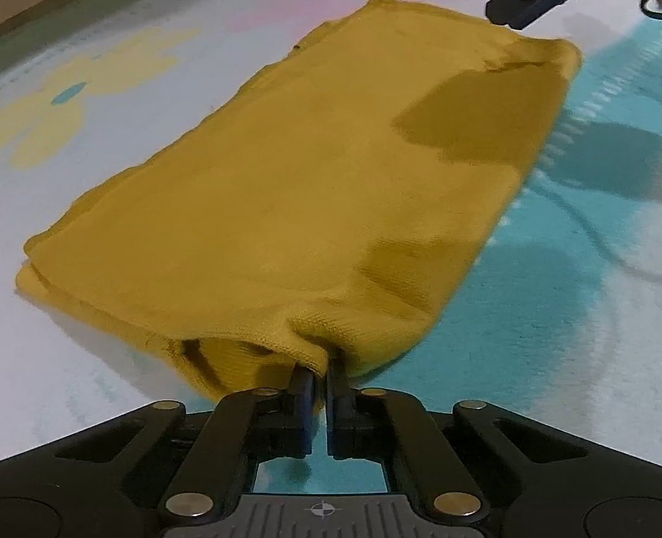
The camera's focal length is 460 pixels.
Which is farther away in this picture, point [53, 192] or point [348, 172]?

point [53, 192]

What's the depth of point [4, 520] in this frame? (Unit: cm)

4.7

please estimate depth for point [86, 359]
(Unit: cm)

20.5

